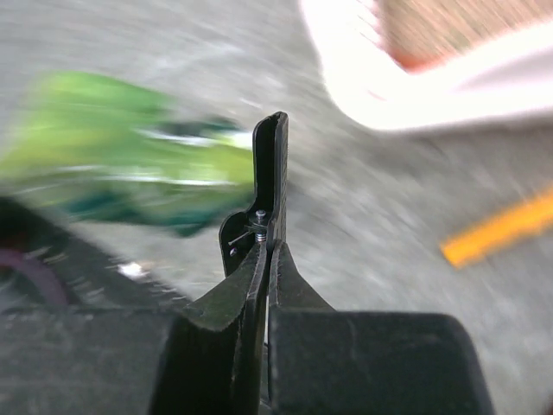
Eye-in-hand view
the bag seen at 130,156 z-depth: 0.246 m
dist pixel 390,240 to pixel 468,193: 0.100 m
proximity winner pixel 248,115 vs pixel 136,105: pixel 136,105
